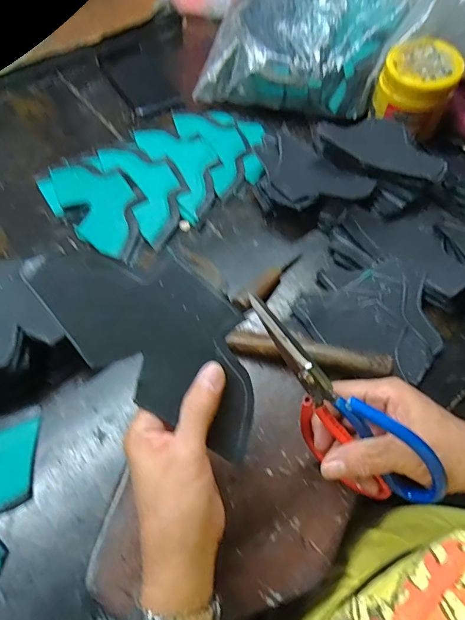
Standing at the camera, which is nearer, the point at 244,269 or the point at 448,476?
the point at 448,476

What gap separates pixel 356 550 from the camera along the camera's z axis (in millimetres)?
348

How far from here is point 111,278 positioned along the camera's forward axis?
0.277 metres

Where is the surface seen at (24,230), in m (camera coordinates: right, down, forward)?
(-0.252, -0.096, 0.507)

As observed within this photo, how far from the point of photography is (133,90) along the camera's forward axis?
651mm

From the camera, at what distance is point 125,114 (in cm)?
62.4

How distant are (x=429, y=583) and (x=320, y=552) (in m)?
0.088

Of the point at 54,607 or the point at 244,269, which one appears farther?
the point at 244,269

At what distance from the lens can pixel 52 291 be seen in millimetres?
272

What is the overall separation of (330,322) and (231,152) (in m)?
0.281

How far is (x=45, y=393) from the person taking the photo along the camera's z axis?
401mm

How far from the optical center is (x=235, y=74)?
583 mm

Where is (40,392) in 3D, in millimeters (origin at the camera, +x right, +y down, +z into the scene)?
(-183, 78, 399)

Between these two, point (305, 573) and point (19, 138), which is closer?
point (305, 573)

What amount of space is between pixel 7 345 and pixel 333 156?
16.27 inches

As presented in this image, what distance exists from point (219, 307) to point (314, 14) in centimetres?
50.5

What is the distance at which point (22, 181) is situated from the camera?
1.794 feet

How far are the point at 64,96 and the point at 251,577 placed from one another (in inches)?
26.84

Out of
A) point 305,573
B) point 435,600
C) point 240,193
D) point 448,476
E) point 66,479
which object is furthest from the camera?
point 240,193

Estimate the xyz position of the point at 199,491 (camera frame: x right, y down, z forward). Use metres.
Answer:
(-0.020, 0.108, 0.250)

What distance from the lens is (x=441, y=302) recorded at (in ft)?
1.441

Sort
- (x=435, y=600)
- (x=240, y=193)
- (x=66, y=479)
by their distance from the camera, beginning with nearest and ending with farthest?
(x=435, y=600)
(x=66, y=479)
(x=240, y=193)

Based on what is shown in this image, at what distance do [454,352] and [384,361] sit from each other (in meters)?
0.110
